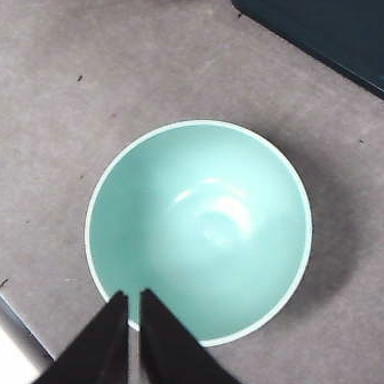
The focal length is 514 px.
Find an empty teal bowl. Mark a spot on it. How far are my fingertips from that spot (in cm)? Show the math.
Where the fingertips would meet: pixel (135, 307), depth ≈ 12.3 cm
Empty teal bowl: pixel (199, 231), depth ≈ 31.4 cm
Forward = object depth − fingertip depth = 31.4 − 12.3 = 19.1 cm
Right of the fingertips ≈ 4.1 cm
Down from the fingertips ≈ 0.0 cm
Total distance = √(forward² + right² + down²) = √(19.1² + 4.1² + 0.0²) = 19.5 cm
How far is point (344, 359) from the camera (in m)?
0.279
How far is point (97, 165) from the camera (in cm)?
36.0
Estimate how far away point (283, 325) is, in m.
0.295
